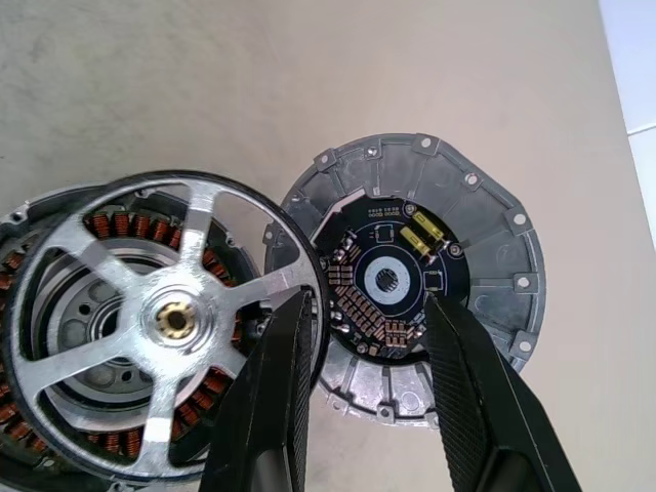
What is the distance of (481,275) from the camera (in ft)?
0.385

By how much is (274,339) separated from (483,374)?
0.124 feet

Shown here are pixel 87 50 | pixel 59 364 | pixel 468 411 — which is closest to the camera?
pixel 468 411

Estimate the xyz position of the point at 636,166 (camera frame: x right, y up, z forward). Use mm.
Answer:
(352, 90, 450)

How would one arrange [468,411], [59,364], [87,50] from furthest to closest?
[87,50], [59,364], [468,411]

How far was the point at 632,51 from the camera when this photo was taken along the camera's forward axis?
0.438 metres

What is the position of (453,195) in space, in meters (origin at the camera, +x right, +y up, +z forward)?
(0.037, 0.014, 0.113)

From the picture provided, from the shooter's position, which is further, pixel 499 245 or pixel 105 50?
pixel 105 50

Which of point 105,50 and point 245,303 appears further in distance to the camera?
point 105,50

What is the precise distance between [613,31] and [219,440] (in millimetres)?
587

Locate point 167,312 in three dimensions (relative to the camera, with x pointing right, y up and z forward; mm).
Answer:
(-39, -17, 102)

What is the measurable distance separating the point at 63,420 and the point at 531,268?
4.96 inches

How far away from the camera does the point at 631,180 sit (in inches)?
17.21

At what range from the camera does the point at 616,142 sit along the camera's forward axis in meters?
0.437

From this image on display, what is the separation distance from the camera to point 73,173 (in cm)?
14.2

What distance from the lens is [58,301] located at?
0.337ft

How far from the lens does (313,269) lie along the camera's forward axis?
101mm

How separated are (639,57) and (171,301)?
552 mm

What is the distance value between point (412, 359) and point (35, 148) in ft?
0.470

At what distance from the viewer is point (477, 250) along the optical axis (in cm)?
11.7

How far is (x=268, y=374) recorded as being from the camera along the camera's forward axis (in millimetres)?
69

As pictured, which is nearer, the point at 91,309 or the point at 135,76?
the point at 91,309

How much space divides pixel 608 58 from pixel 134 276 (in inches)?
23.41
